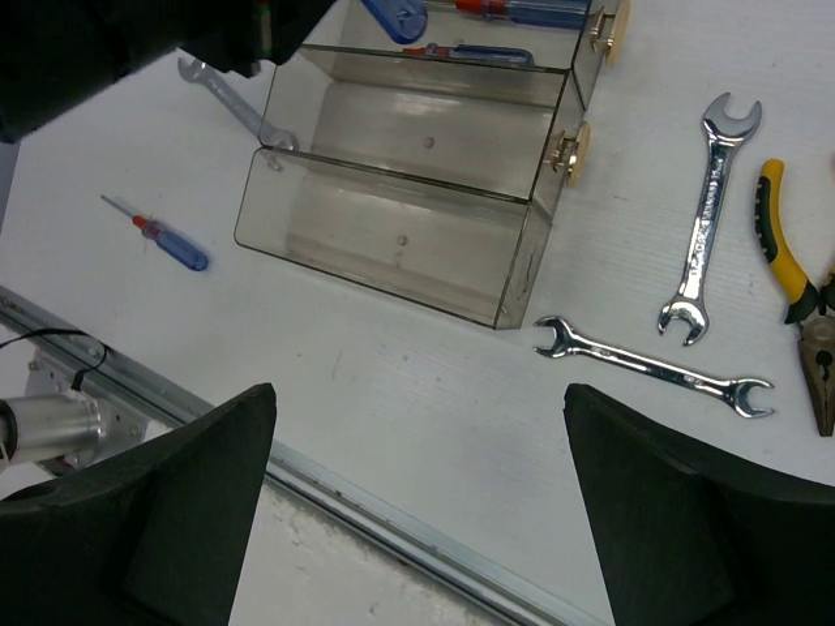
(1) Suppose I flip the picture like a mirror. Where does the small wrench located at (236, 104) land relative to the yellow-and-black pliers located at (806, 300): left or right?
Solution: right
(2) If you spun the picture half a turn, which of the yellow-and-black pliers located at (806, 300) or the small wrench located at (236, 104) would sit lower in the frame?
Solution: the small wrench
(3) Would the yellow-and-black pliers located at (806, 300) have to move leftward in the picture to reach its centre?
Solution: yes
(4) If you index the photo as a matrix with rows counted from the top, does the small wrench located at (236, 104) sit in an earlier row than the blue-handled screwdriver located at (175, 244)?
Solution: yes
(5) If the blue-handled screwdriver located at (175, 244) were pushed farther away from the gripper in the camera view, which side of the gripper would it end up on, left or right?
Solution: left
